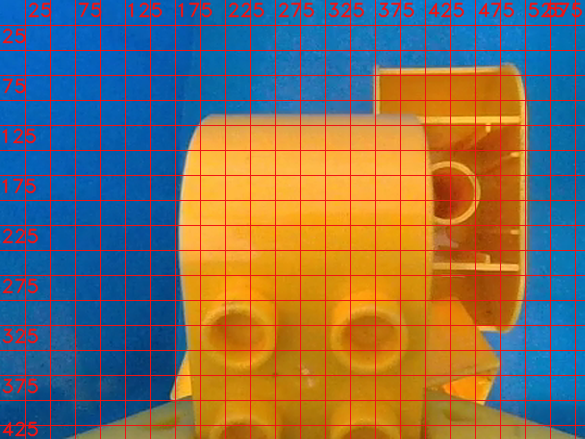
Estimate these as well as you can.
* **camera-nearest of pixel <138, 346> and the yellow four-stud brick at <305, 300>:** The yellow four-stud brick at <305, 300>
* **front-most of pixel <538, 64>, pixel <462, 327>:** Pixel <462, 327>
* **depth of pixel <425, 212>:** 2.7 in
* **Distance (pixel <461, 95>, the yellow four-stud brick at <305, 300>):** 3.4 in
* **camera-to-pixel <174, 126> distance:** 6.2 in
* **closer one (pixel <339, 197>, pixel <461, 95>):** Pixel <339, 197>
